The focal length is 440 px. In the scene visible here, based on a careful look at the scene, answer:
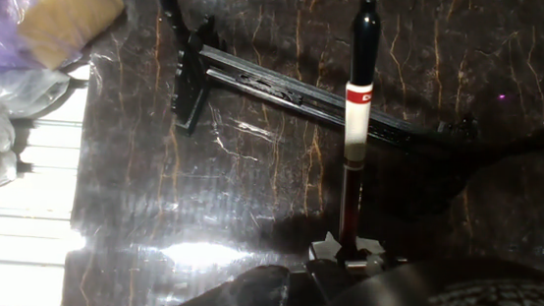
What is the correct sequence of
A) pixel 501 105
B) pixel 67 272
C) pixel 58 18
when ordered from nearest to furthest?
pixel 58 18 → pixel 67 272 → pixel 501 105

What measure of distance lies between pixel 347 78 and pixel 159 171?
216 mm

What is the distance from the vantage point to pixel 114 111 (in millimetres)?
453

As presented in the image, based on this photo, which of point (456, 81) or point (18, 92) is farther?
point (456, 81)

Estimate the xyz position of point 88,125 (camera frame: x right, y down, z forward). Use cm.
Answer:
(-18.5, -2.8, 45.0)

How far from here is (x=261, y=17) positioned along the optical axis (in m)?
0.474

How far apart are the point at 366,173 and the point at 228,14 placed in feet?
0.727

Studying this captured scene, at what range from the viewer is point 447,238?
1.472 feet

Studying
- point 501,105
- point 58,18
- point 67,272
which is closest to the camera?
point 58,18

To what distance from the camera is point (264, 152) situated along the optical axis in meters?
0.454

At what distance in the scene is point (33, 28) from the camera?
37.7 centimetres

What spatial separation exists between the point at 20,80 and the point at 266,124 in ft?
0.768

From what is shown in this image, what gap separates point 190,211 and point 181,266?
54 millimetres

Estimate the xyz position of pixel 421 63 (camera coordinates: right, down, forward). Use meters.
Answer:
(0.158, -0.095, 0.474)

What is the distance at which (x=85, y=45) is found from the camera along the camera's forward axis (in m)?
0.462

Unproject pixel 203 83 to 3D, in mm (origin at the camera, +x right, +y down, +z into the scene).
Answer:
(-66, -68, 432)

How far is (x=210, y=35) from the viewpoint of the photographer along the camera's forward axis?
0.393 meters

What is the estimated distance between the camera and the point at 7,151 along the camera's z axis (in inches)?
16.73

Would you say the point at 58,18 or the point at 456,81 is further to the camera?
the point at 456,81

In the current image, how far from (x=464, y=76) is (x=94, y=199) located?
40.1 cm

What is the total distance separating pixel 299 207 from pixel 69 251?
229mm

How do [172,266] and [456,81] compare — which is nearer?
[172,266]

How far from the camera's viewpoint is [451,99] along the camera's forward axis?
1.540ft
